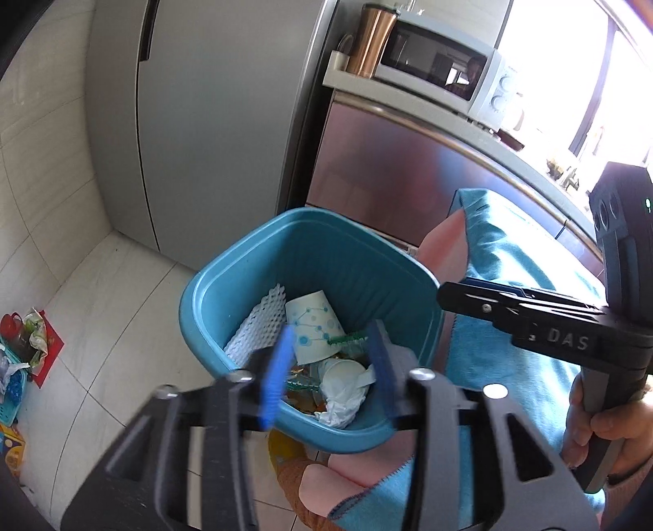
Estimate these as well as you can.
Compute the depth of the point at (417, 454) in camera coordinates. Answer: 4.8 centimeters.
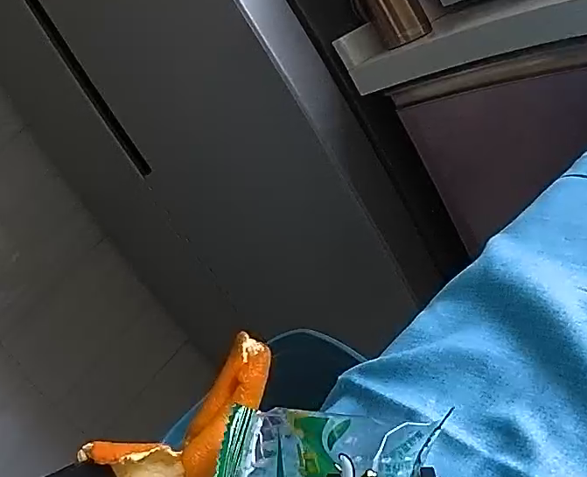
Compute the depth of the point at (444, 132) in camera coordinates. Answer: 67.3 centimeters.
